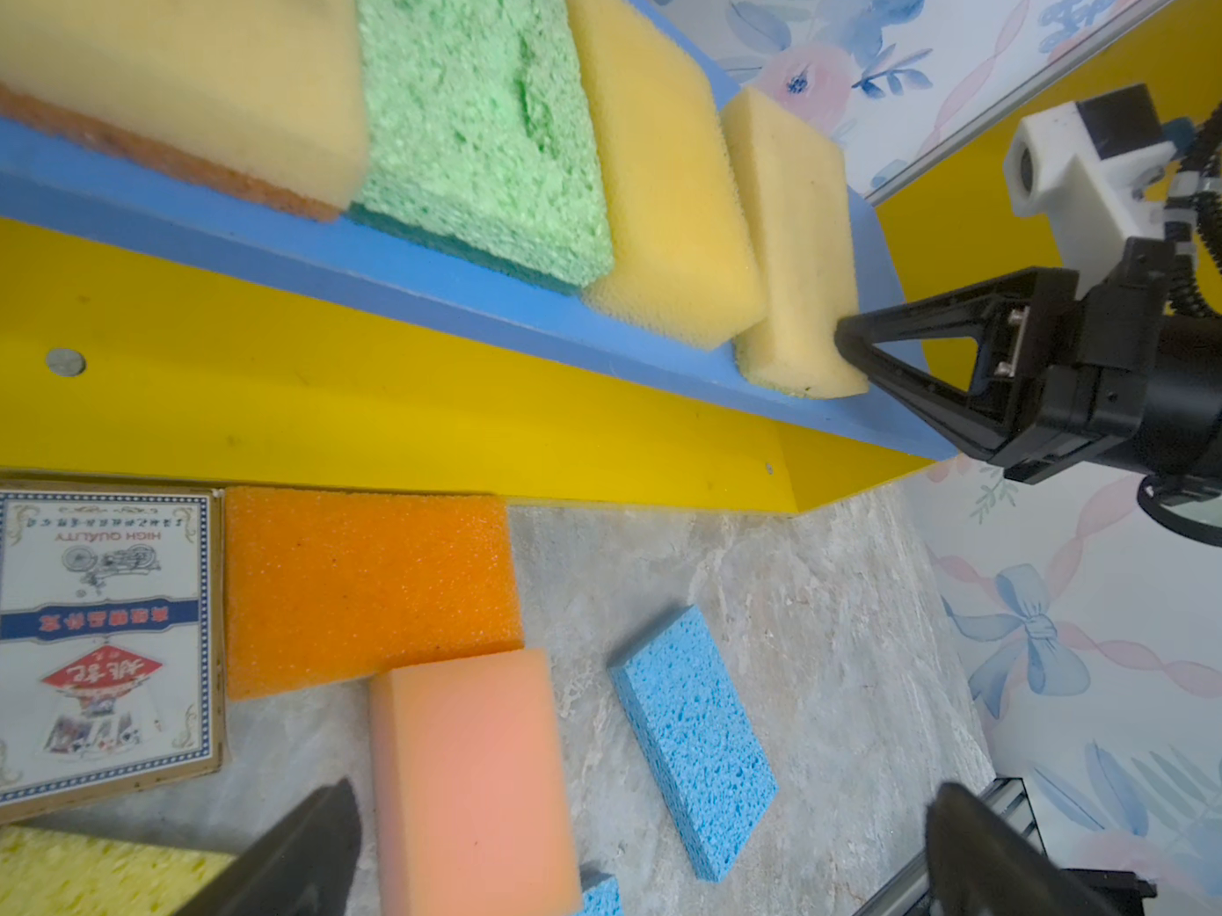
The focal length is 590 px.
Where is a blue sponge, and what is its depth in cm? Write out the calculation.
Pixel: (674, 685)
Edge pixels: (653, 637), (744, 845)
Size in pixels = sqrt((744 - 653)^2 + (845 - 637)^2) = 227 px
Actual size: about 12.2 cm
Depth = focal length * actual size / size in pixels = 590 * 12.2 / 227 = 31.7 cm
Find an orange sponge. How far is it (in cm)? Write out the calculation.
Pixel: (369, 582)
Edge pixels: (227, 594), (516, 588)
Size in pixels = sqrt((516 - 227)^2 + (594 - 588)^2) = 289 px
Actual size: about 11.3 cm
Depth = focal length * actual size / size in pixels = 590 * 11.3 / 289 = 23.1 cm
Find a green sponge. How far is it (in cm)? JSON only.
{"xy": [487, 171], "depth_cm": 14.5}
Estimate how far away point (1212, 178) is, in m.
0.209
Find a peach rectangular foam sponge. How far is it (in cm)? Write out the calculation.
Pixel: (469, 773)
Edge pixels: (377, 834), (568, 807)
Size in pixels = sqrt((568 - 377)^2 + (834 - 807)^2) = 193 px
Actual size: about 7.5 cm
Depth = focal length * actual size / size in pixels = 590 * 7.5 / 193 = 22.9 cm
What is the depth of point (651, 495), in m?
0.382
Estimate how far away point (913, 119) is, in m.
0.753
